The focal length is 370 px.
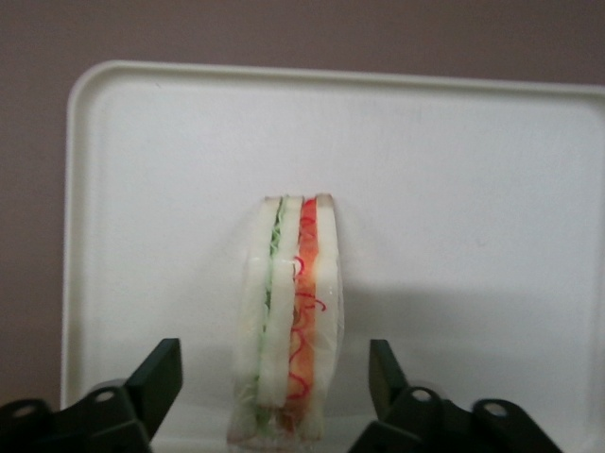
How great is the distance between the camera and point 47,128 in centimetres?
24.8

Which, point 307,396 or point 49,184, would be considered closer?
point 307,396

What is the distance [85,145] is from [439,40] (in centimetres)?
25.0

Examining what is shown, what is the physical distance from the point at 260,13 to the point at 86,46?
0.393 ft

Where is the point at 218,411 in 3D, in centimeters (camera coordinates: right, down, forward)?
(-6.0, 12.5, 25.3)

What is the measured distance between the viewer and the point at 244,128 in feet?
0.810

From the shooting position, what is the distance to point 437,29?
247 millimetres

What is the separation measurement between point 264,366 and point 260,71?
0.187 m

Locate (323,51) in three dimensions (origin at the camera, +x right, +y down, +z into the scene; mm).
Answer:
(13, -122, 247)

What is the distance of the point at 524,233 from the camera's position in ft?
0.824

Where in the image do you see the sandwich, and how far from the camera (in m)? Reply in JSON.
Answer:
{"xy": [288, 321], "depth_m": 0.173}

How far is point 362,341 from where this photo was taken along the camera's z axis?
0.252 m

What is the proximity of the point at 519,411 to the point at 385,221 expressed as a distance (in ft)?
0.527

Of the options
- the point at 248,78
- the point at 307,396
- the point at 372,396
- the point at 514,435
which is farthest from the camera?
the point at 248,78

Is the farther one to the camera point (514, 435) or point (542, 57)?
point (542, 57)

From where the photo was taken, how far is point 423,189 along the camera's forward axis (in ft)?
0.818

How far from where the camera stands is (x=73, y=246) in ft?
0.806

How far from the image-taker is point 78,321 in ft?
0.821
